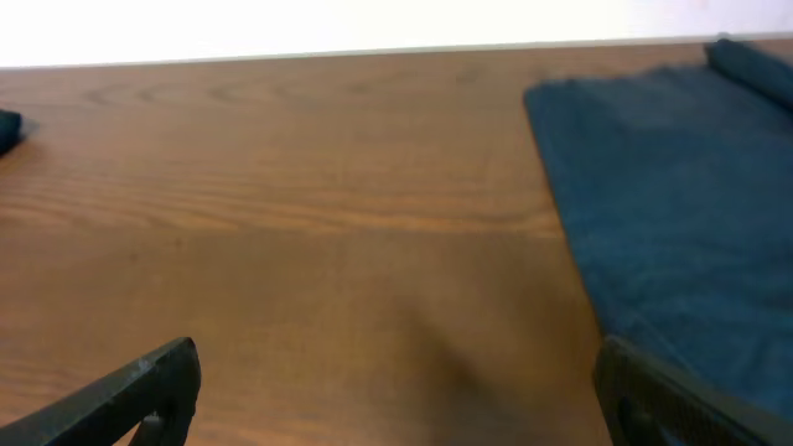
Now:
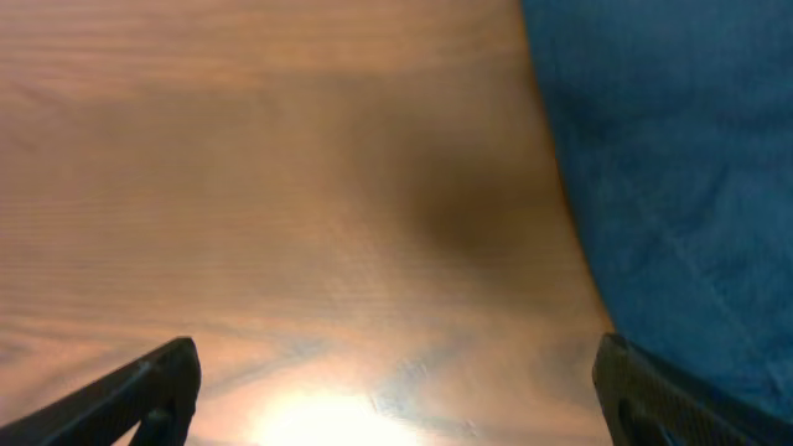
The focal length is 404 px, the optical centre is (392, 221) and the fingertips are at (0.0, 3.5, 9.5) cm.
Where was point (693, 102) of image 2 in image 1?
[715, 281]
